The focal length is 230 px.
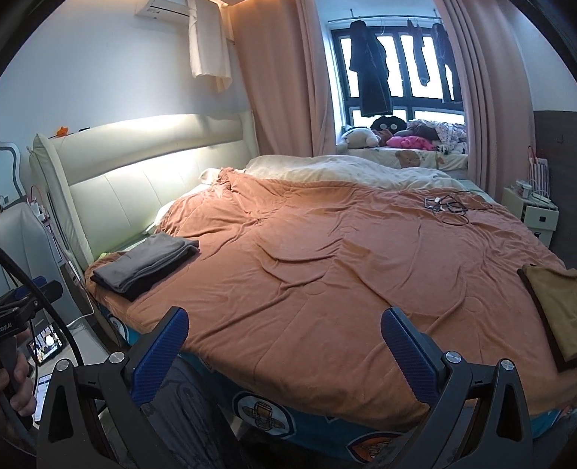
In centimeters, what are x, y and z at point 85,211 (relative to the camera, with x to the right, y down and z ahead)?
(-111.4, -13.6, 93.5)

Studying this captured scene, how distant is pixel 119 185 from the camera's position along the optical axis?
1140 mm

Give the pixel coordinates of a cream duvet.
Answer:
(344,170)

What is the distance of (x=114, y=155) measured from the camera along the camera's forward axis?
1.121m

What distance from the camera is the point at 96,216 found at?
0.997m

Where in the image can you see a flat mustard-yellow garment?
[560,311]

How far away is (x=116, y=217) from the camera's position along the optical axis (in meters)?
1.107

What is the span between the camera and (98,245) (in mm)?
987

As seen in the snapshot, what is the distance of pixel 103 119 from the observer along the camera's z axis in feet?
3.318

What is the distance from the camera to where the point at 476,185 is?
1148 mm

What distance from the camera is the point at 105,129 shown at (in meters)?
1.031

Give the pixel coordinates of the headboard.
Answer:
(146, 177)
